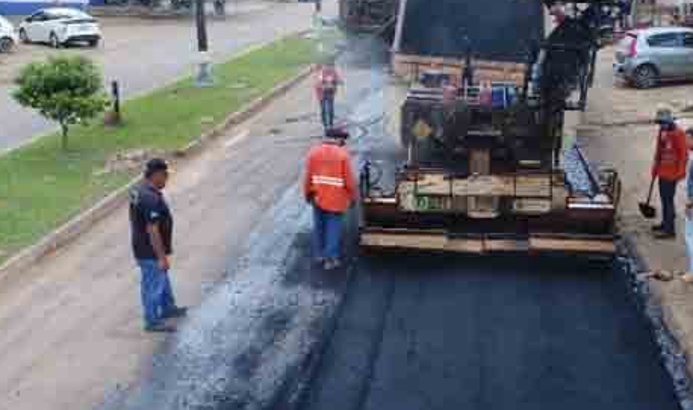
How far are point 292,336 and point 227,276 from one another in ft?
6.65

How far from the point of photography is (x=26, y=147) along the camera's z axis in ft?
58.8

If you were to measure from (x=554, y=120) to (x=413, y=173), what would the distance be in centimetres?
181

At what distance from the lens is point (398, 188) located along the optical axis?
36.0 feet

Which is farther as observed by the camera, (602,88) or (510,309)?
(602,88)

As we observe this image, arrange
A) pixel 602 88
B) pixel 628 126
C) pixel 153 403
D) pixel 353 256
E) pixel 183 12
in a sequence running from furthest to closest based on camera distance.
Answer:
pixel 183 12 → pixel 602 88 → pixel 628 126 → pixel 353 256 → pixel 153 403

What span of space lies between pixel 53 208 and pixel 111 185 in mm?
1499

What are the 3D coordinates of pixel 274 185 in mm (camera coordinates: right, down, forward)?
(-1058, -294, 14966)

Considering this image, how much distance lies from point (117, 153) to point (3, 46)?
830 inches

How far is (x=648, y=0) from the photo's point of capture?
145 feet

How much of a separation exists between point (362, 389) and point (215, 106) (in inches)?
597

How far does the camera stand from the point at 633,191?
47.0 feet

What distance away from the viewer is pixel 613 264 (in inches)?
426

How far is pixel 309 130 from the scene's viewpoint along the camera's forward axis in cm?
1972

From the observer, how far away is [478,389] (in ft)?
24.9

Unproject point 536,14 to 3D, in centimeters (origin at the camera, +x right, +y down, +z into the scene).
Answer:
(250, -251, 1283)

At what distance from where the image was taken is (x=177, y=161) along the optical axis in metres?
16.8

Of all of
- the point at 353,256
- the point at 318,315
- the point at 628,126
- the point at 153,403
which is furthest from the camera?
the point at 628,126

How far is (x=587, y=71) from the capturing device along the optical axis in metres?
11.2

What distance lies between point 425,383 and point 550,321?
72.4 inches

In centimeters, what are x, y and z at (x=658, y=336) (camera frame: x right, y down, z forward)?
(282, 119, 871)

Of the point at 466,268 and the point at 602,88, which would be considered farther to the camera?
the point at 602,88
